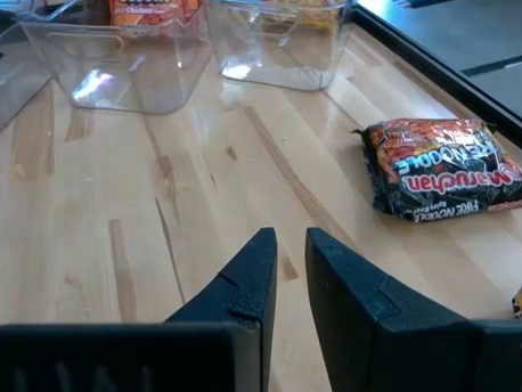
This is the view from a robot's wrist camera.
To get the orange Maruchan noodle packet at (148, 3) sliding toward the dark packet at (445, 173), which side of it do I hit, left or right, camera view?
left
To approach the dark packet at (445, 173) from the side away from the orange Maruchan noodle packet at (148, 3), do I come in from the left or right, in the camera view?
right
Is it false that the orange Maruchan noodle packet at (148, 3) is closer to the camera than the dark packet at (445, 173)?
yes
A laser rangefinder at the camera fires one pulse that strikes both the orange Maruchan noodle packet at (148, 3) and the dark packet at (445, 173). Does the reflection off the orange Maruchan noodle packet at (148, 3) come back earlier?
no
